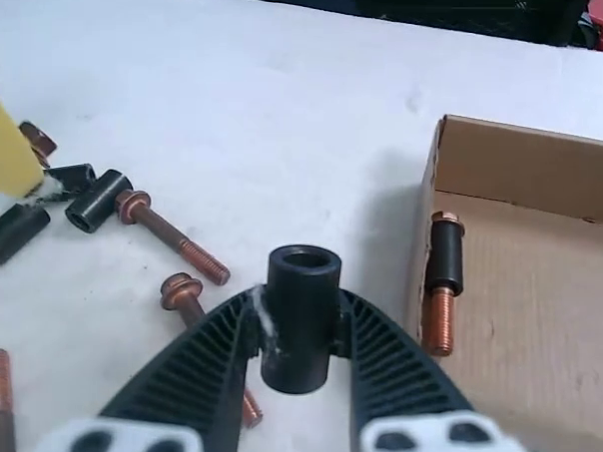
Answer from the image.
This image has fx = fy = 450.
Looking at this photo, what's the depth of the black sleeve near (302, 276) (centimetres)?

11.5

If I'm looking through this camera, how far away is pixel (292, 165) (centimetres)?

31.4

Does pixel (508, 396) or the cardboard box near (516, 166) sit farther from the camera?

cardboard box near (516, 166)

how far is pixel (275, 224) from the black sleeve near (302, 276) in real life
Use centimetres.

16.0

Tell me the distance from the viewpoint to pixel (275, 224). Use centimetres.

27.4

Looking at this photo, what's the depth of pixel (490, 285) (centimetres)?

24.7

